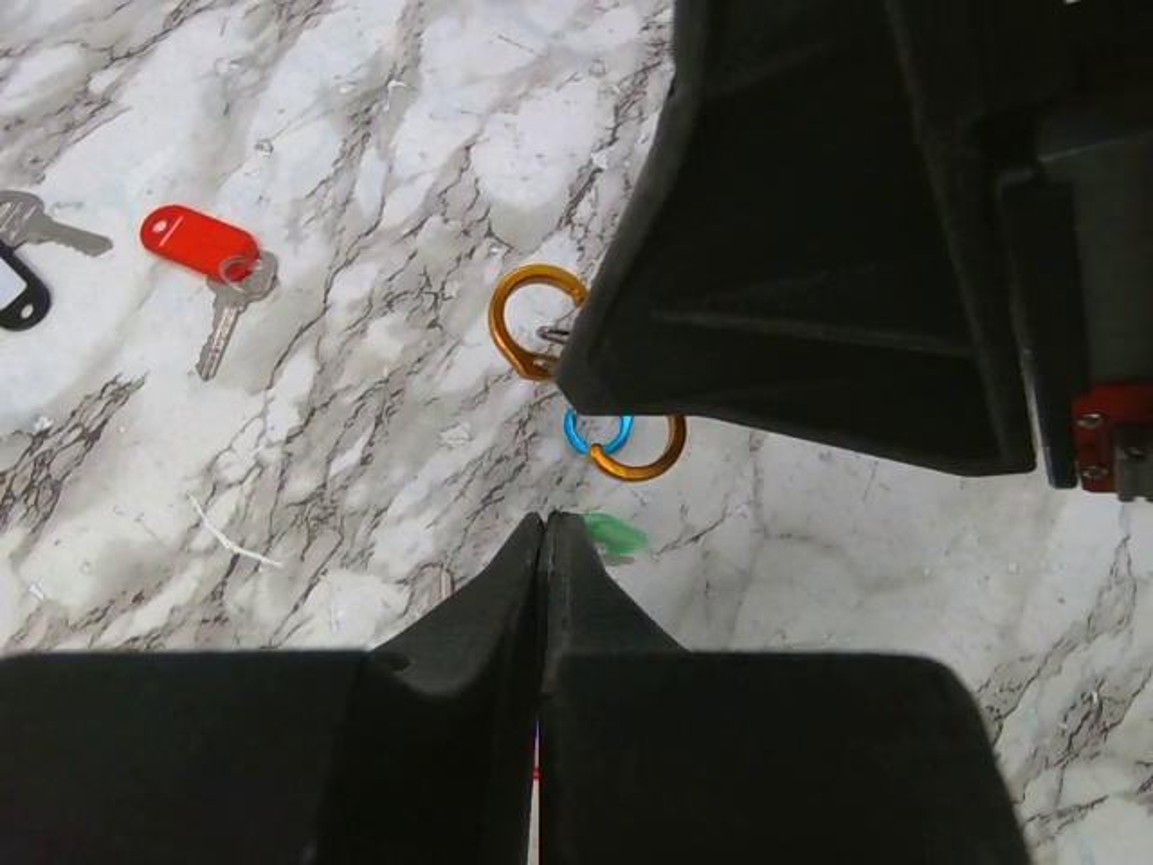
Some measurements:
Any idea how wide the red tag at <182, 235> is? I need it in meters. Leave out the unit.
0.022
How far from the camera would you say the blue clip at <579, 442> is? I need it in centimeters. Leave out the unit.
23.7
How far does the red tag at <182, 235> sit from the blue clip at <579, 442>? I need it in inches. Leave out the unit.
6.7
